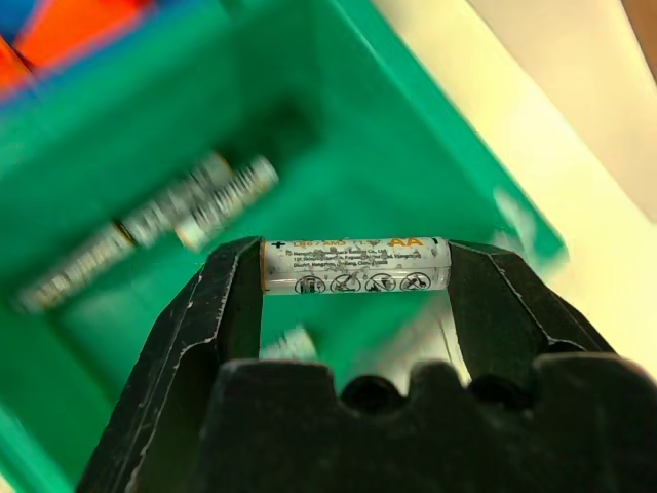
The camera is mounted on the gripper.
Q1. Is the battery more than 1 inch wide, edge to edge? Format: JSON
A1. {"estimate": false}

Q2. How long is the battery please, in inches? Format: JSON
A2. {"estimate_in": 1.9}

